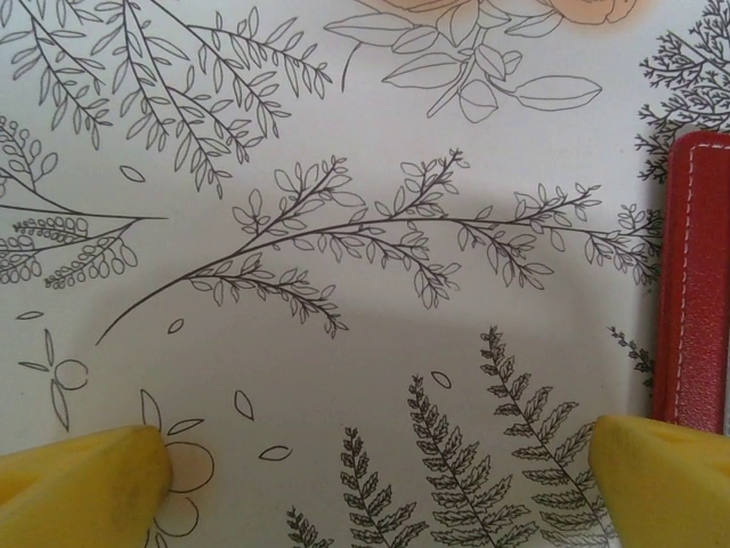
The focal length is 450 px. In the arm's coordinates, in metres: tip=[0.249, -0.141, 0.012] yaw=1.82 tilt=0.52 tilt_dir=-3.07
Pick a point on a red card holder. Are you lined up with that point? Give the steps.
Red card holder: at (696, 254)
Spot straight below the gripper: (376, 434)
Error right in the image ≈ 0.069 m
Error up in the image ≈ 0.038 m
Image right, in the arm's axes = (cos(yaw), sin(yaw)) = (cos(1.82), sin(1.82)) = (-0.247, 0.969)
Image up, in the arm's axes = (-sin(yaw), cos(yaw)) = (-0.969, -0.247)
Move = error right × image right + error up × image up = 0.069 × (-0.247, 0.969) + 0.038 × (-0.969, -0.247) = (-0.054, 0.057) m
New position = tip + move = (0.249, -0.141) + (-0.054, 0.057) = (0.195, -0.084) m
Length of the move = √((-0.054)² + 0.057²) = 0.079 m
Lined up (within 0.02 m)? 0.079 ≥ 0.02, so no
